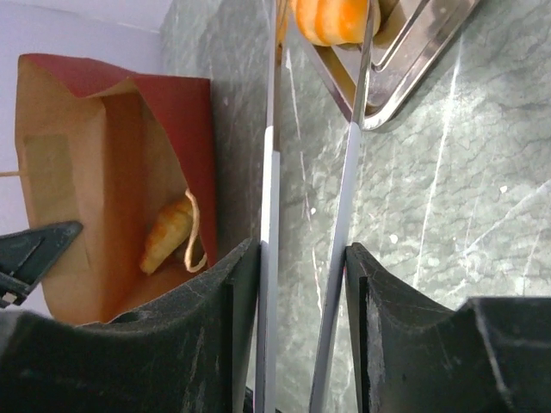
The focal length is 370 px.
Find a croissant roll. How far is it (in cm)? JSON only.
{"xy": [331, 19], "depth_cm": 28.4}
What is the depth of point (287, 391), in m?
0.464
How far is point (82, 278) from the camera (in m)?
0.424
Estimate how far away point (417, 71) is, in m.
0.257
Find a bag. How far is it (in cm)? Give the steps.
Location: (114, 124)
Endpoints: (23, 190), (214, 185)
Span in the image = sqrt((214 - 23)^2 + (190 - 185)^2) = 191 px
Actual span: about 22.4 cm
Distance from the camera = focal length * actual span / span in the image = 370 * 22.4 / 191 = 43.4 cm
